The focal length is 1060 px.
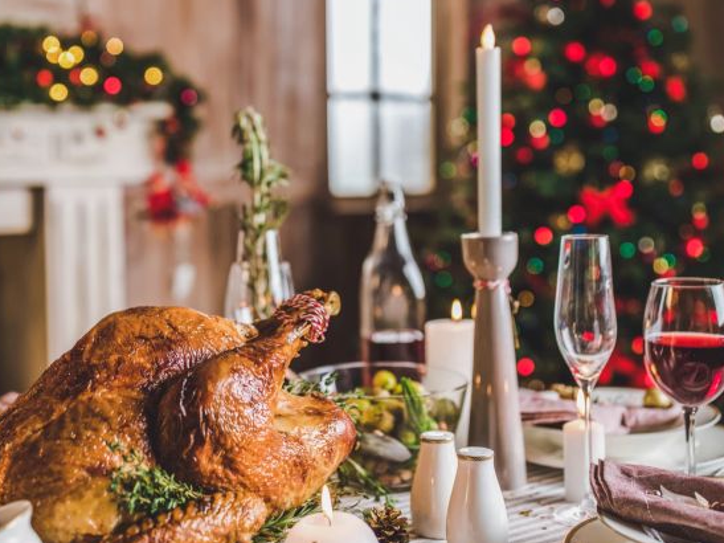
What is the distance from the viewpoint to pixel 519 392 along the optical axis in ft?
4.82

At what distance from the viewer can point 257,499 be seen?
91cm

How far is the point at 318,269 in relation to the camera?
427 cm

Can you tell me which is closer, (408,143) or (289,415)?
(289,415)

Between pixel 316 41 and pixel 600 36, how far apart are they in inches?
48.4

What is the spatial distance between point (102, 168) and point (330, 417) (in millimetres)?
2616

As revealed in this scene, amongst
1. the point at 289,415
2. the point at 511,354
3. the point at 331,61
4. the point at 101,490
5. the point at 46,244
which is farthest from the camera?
the point at 331,61

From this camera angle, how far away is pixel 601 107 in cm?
347

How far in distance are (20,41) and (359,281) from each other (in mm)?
1752

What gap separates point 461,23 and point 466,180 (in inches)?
46.2

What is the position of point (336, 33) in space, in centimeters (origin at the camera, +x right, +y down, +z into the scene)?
(-10, -98, 435)

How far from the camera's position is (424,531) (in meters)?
1.03

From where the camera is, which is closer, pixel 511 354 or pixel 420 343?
pixel 511 354

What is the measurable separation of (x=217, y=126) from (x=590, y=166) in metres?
1.40

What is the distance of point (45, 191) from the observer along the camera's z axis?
3364 mm

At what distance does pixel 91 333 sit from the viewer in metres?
0.96

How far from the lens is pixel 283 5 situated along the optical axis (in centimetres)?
415

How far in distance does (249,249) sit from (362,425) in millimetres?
343

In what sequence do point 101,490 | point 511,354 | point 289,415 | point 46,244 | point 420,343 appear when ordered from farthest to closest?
point 46,244 → point 420,343 → point 511,354 → point 289,415 → point 101,490

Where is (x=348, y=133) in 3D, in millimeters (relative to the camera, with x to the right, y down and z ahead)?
(-56, -580, 4431)

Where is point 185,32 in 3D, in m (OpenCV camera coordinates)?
(-0.65, -0.89, 3.89)

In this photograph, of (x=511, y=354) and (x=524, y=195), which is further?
(x=524, y=195)

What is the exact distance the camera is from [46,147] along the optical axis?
10.9 ft
